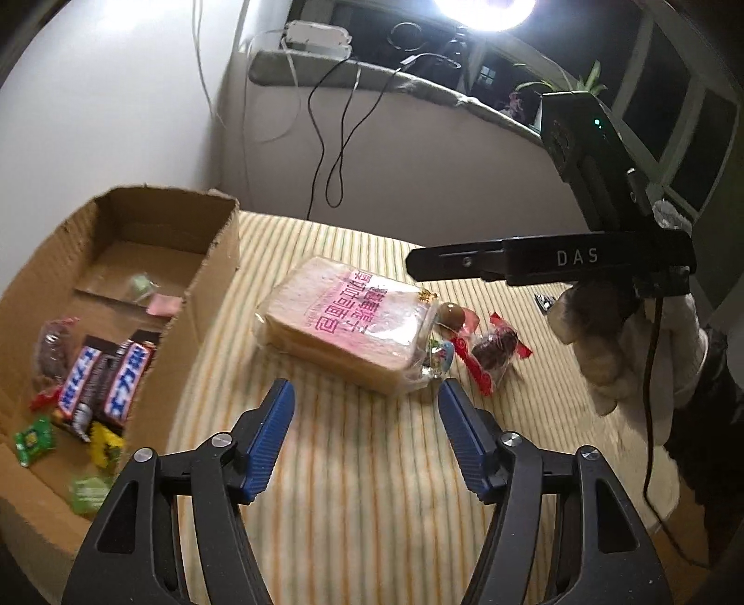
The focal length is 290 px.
The pink-labelled bread pack located at (x=365, y=326) — real length in m? Use a full sentence.

The span of the pink-labelled bread pack located at (x=365, y=326) along its longest direction is 0.115 m.

between the cardboard box located at (x=176, y=236) and the pink-labelled bread pack located at (x=365, y=326) which is further from camera
Use a full sentence.

Of the cardboard box located at (x=176, y=236) and the pink-labelled bread pack located at (x=365, y=326), the one sitting further away is the cardboard box.

